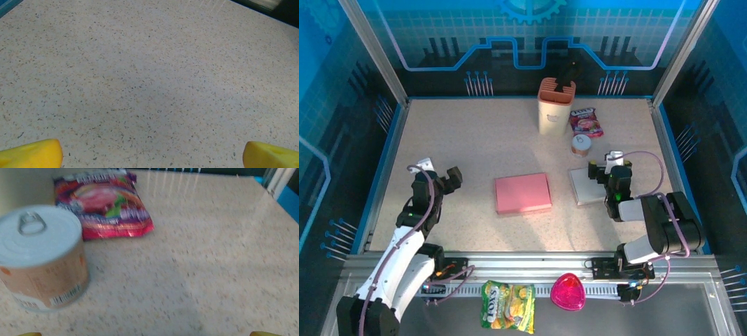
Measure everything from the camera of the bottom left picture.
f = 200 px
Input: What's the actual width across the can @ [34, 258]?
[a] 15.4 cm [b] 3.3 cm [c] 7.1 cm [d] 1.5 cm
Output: c
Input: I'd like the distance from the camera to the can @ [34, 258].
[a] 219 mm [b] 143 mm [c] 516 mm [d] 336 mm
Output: b
